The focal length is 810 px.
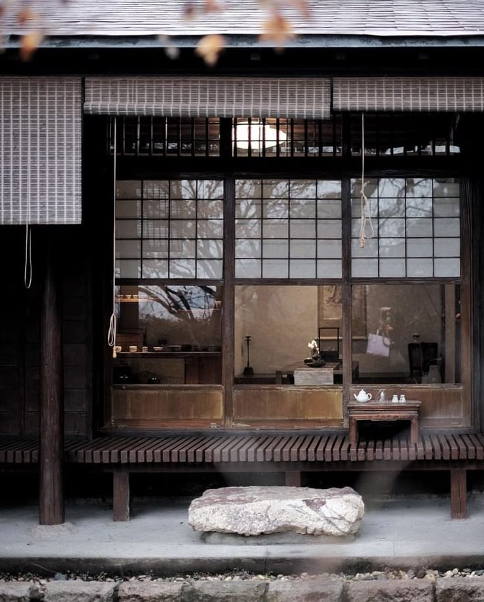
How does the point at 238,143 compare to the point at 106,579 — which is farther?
the point at 238,143

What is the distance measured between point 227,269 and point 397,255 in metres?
1.95

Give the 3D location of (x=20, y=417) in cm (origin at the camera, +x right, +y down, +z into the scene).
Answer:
(-250, 132, 913)

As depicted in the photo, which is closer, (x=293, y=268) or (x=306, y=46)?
(x=306, y=46)

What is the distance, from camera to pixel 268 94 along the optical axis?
7.40m

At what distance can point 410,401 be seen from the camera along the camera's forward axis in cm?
881

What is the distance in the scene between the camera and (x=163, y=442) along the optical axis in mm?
8633

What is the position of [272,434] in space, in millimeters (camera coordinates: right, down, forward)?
(341, 1494, 9039)

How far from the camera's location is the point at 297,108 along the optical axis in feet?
24.2

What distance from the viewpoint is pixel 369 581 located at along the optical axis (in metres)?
6.64

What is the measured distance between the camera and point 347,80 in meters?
7.43

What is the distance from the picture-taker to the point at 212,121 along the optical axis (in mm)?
9328

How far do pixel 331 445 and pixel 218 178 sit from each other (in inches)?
130

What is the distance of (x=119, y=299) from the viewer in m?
9.48

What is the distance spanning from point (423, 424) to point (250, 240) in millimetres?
2854

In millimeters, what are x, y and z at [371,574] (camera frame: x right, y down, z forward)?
(1116, 2353, 6953)

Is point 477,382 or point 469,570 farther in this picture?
point 477,382

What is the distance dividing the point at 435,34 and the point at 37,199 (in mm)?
3792

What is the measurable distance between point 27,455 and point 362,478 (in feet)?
11.9

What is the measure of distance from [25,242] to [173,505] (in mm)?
3305

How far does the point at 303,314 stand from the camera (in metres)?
10.5
